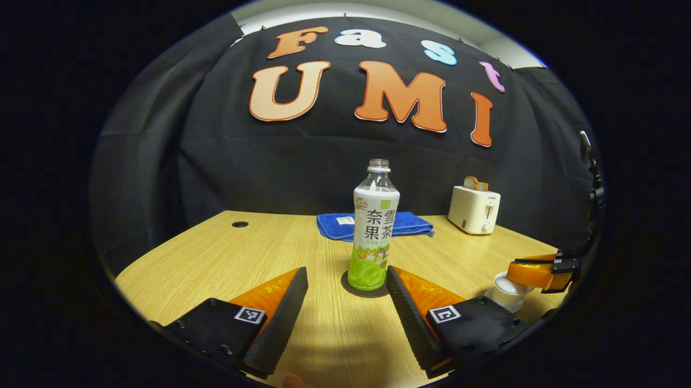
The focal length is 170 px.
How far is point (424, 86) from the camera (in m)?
0.514
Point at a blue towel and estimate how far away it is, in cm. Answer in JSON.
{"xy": [408, 224], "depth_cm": 49.4}
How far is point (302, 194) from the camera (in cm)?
60.9
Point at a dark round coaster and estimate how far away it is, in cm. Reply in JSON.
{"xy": [382, 291], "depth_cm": 23.1}
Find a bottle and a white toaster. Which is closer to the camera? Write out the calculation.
Bottle: pixel (375, 194), depth: about 20.5 cm
White toaster: pixel (473, 209), depth: about 46.3 cm
Comparison: 20.5 < 46.3
Closer: bottle
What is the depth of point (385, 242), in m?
0.222
